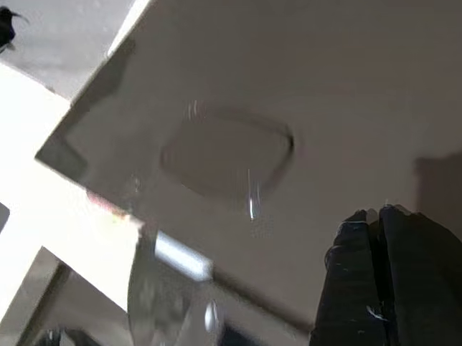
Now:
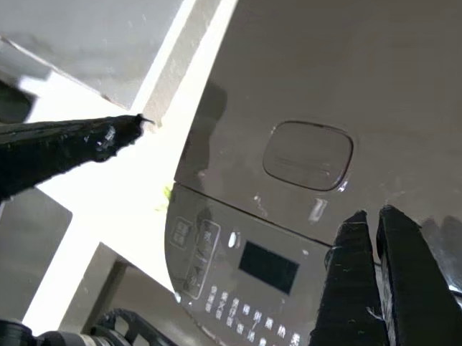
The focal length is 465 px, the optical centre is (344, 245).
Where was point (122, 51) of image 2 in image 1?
[71, 40]
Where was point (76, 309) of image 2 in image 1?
[13, 318]
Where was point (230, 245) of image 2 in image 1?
[206, 323]
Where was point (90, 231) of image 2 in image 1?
[31, 232]
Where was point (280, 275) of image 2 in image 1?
out of view
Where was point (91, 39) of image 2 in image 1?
[35, 25]
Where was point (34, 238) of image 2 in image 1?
out of view
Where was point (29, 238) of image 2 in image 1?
out of view
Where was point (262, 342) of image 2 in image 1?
out of view
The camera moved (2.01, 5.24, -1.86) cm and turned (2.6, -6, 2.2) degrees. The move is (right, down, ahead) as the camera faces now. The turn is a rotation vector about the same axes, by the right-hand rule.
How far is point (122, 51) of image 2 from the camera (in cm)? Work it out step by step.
Same point in image 1: (71, 40)
Lens distortion: small
Corrected for the turn = (71, 40) rotated by (-2.6, 6, -2.2) degrees = (130, 84)
Disparity in y = 84 − 51 = 33 px
Pixels from centre = 84 − 245 = -161 px
Depth = (focal length × move down − pixels from centre × move ahead) / disparity = (465 × 5.24 − (-161) × (-1.86)) / 33 = (2436.6 − 299.46) / 33 = 2137.14 / 33 = 64.8 cm
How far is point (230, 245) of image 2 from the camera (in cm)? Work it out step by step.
Same point in image 1: (206, 323)
Lens distortion: small
Corrected for the turn = (206, 323) rotated by (-2.6, 6, -2.2) degrees = (260, 347)
Disparity in y = 347 − 245 = 102 px
Pixels from centre = 347 − 245 = 102 px
Depth = (focal length × move down − pixels from centre × move ahead) / disparity = (465 × 5.24 − 102 × (-1.86)) / 102 = (2436.6 − (-189.72)) / 102 = 2626.32 / 102 = 25.7 cm
